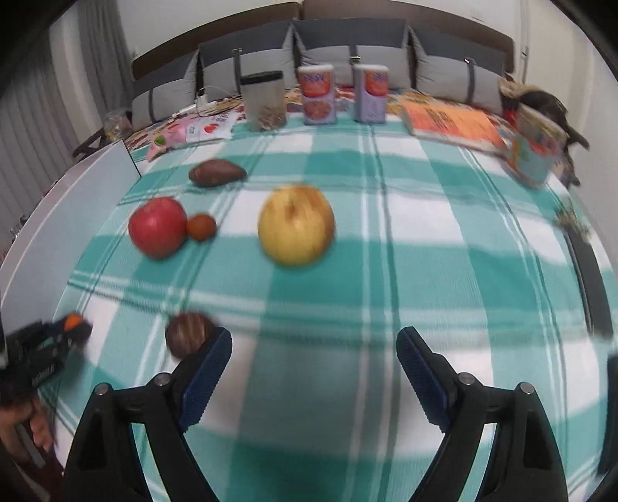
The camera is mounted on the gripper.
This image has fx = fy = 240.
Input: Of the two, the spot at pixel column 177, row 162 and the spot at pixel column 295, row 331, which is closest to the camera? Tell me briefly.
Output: The spot at pixel column 295, row 331, it seems.
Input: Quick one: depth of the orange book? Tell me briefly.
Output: The camera is 13.4 in from the orange book.
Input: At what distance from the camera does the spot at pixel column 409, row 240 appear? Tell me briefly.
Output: 8.1 in.
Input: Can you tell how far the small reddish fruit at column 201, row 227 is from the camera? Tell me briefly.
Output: Its depth is about 8.5 in.
